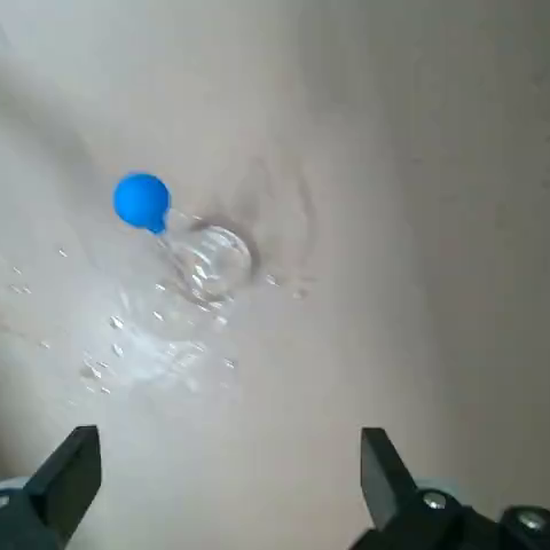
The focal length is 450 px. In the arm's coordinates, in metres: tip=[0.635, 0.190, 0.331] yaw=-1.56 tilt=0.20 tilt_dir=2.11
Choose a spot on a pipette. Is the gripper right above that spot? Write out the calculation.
Pipette: at (141, 199)
Where the gripper would land: (303, 264)
Offset right in the picture ≈ -0.080 m
Offset up in the picture ≈ 0.076 m
Picture right, in the arm's axes = (cos(yaw), sin(yaw)) = (cos(-1.56), sin(-1.56)) = (0.011, -1.000)
Picture up, in the arm's axes = (-sin(yaw), cos(yaw)) = (1.000, 0.011)
Move = offset right · picture right + offset up · picture up = -0.080 · (0.011, -1.000) + 0.076 · (1.000, 0.011) = (0.075, 0.081) m
New position = tip + move = (0.635, 0.190) + (0.075, 0.081) = (0.710, 0.271) m
Length of the move = √(0.075² + 0.081²) = 0.110 m
Lined up (within 0.02 m)? 0.110 ≥ 0.02, so no
